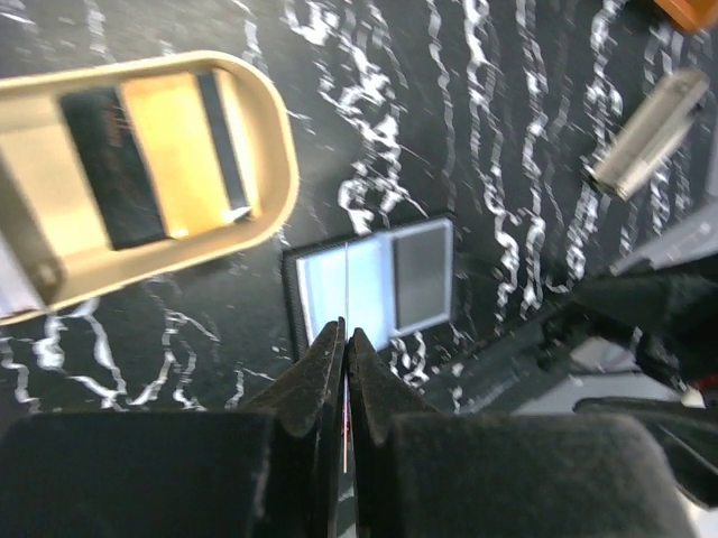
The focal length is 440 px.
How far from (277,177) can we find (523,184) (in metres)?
0.255

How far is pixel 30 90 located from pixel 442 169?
0.894 ft

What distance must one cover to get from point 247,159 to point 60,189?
0.100m

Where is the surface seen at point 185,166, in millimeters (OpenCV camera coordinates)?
(-92, -59, 245)

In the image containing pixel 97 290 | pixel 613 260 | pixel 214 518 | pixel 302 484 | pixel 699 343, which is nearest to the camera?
pixel 214 518

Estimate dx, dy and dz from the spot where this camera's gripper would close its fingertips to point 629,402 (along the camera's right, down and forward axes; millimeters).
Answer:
(145, 48, 74)

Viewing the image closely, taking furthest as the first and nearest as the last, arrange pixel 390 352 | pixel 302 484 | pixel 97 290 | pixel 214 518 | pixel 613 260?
pixel 613 260 → pixel 390 352 → pixel 97 290 → pixel 302 484 → pixel 214 518

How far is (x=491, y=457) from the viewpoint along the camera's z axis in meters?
0.032

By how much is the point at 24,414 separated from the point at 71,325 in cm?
6.2

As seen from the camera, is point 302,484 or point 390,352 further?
point 390,352

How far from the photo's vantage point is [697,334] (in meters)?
0.276

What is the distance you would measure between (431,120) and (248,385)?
24.6cm

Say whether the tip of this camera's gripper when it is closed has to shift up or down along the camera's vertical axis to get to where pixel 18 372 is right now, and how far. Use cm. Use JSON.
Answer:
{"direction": "down", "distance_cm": 4.0}

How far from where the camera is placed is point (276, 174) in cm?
26.1

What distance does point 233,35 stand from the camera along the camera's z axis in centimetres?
25.1

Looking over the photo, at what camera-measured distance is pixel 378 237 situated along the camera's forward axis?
340mm

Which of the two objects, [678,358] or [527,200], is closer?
[678,358]

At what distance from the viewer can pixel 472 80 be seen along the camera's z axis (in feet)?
1.128

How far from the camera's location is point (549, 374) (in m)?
0.546

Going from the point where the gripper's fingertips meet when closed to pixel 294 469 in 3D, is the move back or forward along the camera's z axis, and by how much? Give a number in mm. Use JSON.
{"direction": "back", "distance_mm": 100}

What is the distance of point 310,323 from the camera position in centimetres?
33.1

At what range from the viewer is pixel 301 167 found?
0.977 feet

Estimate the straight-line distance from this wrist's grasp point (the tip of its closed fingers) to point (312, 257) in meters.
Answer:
0.169

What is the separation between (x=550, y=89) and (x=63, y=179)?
38.2 cm

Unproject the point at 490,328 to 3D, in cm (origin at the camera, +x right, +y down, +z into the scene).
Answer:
(14.6, 5.9, 45.8)

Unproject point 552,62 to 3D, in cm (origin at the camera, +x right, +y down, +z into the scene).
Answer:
(17.5, -18.3, 37.9)

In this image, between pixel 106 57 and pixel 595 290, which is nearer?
pixel 106 57
